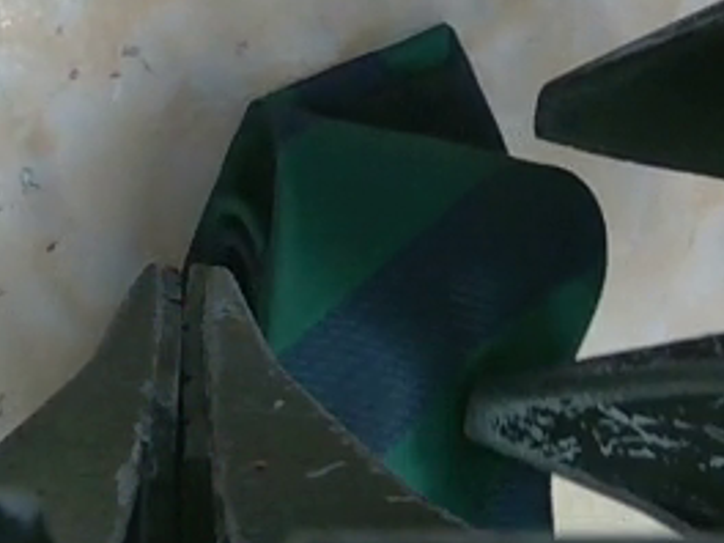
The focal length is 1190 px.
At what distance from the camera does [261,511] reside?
80 millimetres

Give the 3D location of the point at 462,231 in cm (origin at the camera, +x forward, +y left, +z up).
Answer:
(18.1, -1.4, 0.6)

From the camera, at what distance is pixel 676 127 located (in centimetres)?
22.4

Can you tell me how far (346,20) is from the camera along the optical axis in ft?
0.733

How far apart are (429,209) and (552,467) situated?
0.136 ft

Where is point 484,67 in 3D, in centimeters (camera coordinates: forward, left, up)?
(24.5, -2.4, 4.2)

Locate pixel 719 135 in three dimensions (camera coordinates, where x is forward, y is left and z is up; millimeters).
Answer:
(223, -63, 25)

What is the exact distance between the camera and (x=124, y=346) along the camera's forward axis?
11.4cm

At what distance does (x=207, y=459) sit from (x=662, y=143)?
0.516 feet

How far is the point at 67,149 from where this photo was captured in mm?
193

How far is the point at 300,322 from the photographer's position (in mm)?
169

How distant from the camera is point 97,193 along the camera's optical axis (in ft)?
0.648

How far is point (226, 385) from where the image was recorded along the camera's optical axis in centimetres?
10.5

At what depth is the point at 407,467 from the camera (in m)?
0.176

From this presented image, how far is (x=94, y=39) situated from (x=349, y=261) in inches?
2.38
